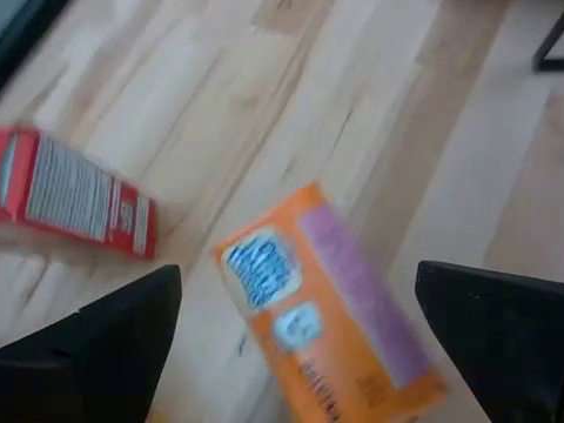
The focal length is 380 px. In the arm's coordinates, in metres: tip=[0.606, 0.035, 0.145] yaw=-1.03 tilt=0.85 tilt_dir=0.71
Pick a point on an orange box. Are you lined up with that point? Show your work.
Orange box: pixel (329, 317)
Going straight down, the gripper lands at: (297, 280)
Error right in the picture ~ 0.008 m
Error up in the picture ~ -0.010 m
Picture right, in the arm's axes = (cos(yaw), sin(yaw)) = (cos(-1.03), sin(-1.03)) = (0.515, -0.857)
Picture up, in the arm's axes = (-sin(yaw), cos(yaw)) = (0.857, 0.515)
Move = error right * picture right + error up * picture up = 0.008 * (0.515, -0.857) + (-0.010) * (0.857, 0.515) = (-0.004, -0.012) m
New position = tip + move = (0.606, 0.035) + (-0.004, -0.012) = (0.602, 0.023) m
Distance to move = sqrt((-0.004)**2 + (-0.012)**2) = 0.013 m
Lined up (within 0.02 m)? 0.013 < 0.02, so yes
